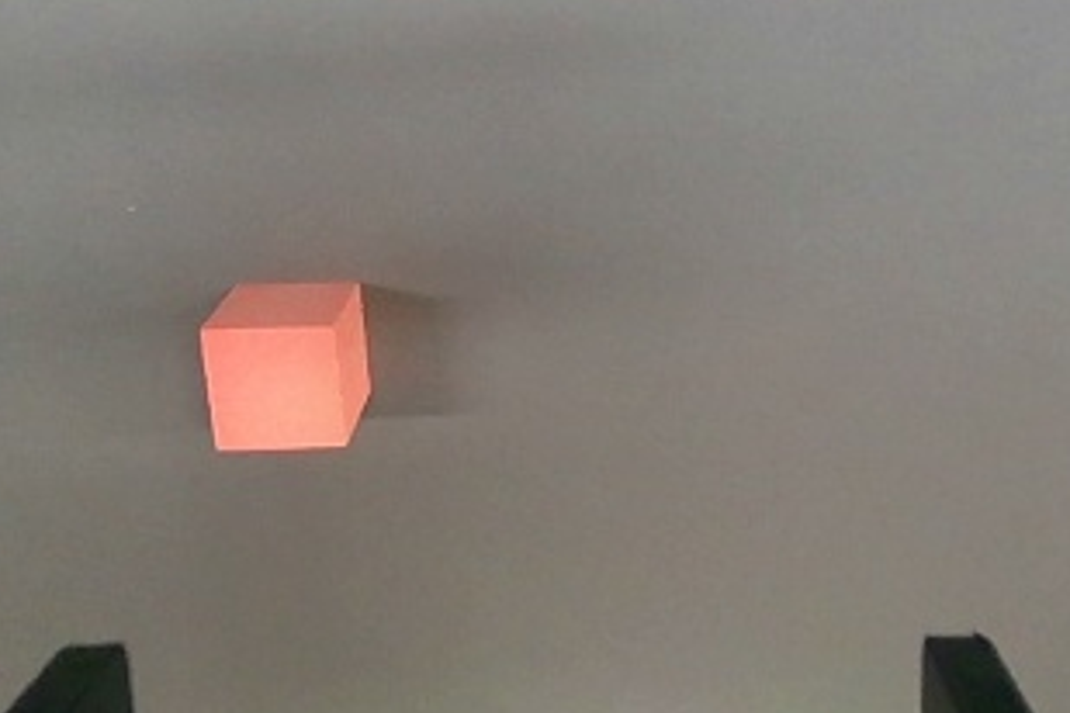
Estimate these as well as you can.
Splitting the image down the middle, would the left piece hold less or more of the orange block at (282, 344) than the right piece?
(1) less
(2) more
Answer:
2
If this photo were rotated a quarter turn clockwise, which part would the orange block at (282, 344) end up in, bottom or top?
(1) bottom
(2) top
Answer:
2
